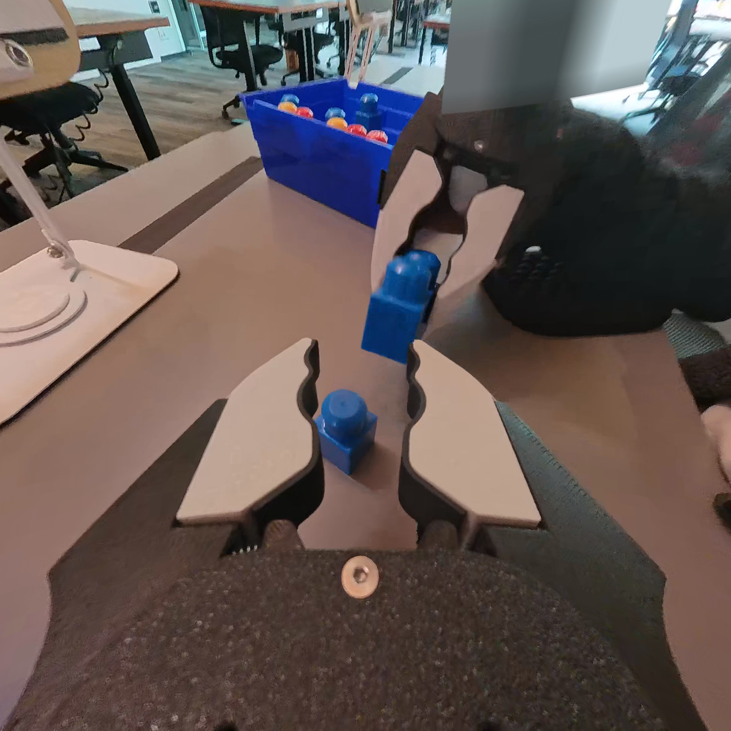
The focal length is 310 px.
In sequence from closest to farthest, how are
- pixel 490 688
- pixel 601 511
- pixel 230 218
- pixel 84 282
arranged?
pixel 490 688 < pixel 601 511 < pixel 84 282 < pixel 230 218

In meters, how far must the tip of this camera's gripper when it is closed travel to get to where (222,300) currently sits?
0.23

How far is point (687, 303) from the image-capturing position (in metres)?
0.30

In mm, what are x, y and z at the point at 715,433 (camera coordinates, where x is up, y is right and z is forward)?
(-53, 272, 238)

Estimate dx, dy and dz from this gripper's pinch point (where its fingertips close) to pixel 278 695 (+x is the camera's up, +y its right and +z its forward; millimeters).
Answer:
(-50, -10, -106)

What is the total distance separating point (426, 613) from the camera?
4.5 cm

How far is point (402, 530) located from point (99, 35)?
219.3 cm

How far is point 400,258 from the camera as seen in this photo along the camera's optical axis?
175mm

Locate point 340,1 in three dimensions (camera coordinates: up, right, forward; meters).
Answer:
(3.414, -0.238, 2.878)

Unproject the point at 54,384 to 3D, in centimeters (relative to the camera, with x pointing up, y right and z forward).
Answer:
(-1.5, -24.8, 24.4)

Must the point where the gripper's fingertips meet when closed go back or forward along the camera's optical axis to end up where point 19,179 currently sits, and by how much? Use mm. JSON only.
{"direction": "forward", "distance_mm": 120}

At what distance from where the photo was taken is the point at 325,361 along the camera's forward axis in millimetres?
271

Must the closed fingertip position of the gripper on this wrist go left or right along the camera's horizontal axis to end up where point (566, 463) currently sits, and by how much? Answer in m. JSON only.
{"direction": "right", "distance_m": 0.147}

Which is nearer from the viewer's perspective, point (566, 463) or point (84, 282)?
point (566, 463)

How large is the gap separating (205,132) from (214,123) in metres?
0.27

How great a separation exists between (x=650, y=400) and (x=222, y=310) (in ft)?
1.30

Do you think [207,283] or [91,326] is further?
[207,283]

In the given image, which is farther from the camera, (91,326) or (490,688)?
(91,326)

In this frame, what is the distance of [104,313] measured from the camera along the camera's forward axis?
289 millimetres

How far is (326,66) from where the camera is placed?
4.18m

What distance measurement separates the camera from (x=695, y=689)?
15.2 centimetres

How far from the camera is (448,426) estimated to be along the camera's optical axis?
0.08m

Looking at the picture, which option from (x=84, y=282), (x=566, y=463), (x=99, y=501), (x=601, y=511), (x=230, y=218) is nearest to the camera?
(x=601, y=511)

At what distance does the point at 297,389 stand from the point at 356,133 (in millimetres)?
390

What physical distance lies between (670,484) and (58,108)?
2.62 m

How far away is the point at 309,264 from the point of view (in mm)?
361

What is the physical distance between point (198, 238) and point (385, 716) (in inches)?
17.89
